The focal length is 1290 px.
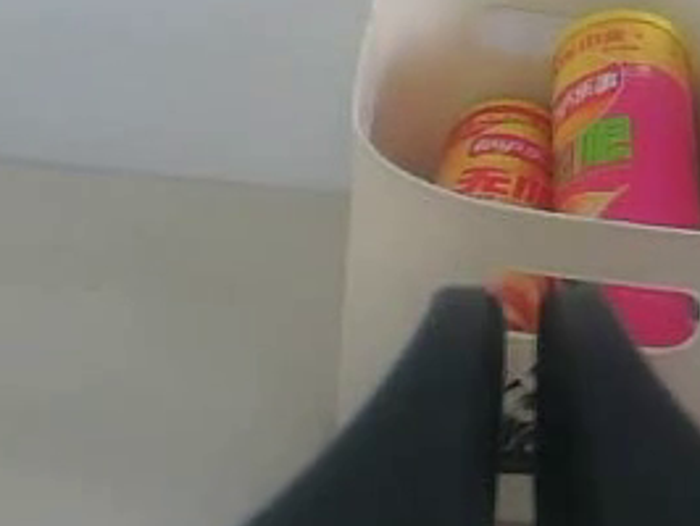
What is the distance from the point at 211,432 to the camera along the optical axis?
53.7 centimetres

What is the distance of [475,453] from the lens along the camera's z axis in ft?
0.285

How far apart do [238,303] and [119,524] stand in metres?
0.138

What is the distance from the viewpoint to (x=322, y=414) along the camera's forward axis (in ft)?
1.807

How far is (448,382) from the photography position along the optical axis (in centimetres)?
9.6

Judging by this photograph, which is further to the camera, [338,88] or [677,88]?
[338,88]

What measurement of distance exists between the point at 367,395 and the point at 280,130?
0.227 m

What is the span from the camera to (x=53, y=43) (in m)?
0.661

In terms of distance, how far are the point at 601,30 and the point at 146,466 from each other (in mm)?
272

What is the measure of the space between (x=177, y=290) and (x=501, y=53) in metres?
0.192

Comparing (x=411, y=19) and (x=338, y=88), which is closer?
(x=411, y=19)

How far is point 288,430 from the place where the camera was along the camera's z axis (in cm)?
54.0

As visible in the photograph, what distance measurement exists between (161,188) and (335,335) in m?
0.147

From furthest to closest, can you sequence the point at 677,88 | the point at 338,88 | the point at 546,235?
the point at 338,88
the point at 677,88
the point at 546,235

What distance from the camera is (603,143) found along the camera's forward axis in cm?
53.8

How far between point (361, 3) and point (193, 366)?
7.63 inches

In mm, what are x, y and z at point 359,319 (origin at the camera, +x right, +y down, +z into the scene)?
(4, 20, 475)

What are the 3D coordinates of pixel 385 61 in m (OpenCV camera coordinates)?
(0.015, -0.089, 0.578)

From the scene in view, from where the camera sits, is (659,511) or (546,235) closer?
(659,511)

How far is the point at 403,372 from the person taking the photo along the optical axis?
0.325ft

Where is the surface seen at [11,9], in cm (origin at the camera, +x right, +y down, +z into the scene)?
(-16.3, -12.5, 65.3)

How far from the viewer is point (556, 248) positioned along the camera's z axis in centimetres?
41.5

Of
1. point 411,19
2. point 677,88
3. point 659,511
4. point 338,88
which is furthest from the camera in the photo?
point 338,88
